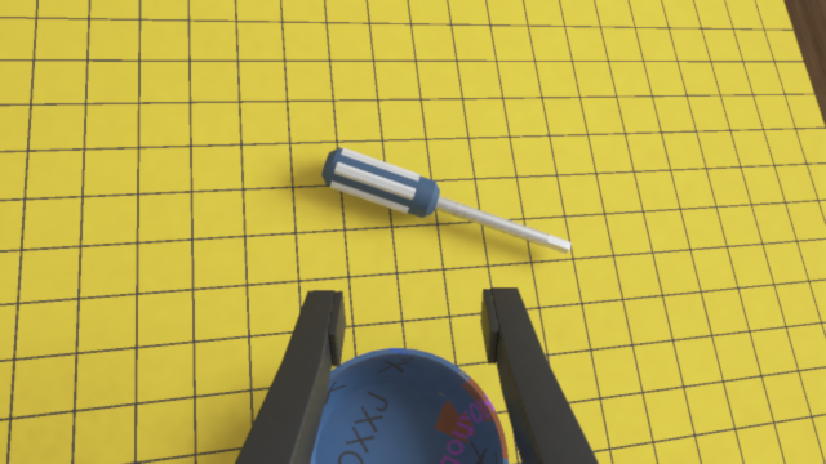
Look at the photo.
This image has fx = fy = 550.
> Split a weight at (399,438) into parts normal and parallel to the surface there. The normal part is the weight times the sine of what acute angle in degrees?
90
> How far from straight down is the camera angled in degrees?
19
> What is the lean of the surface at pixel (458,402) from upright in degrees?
33
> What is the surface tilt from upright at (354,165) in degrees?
83
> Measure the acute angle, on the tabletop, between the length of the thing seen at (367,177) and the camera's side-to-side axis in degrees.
17
